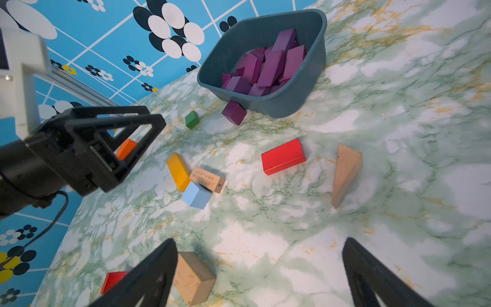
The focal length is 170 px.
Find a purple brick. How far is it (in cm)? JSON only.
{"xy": [273, 68], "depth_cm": 27.0}
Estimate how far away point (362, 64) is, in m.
0.260
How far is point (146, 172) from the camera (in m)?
0.416
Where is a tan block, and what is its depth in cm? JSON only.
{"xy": [195, 279], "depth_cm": 20.9}
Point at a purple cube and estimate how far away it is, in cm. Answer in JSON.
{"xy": [234, 112], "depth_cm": 31.2}
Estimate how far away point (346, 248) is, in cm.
8.7
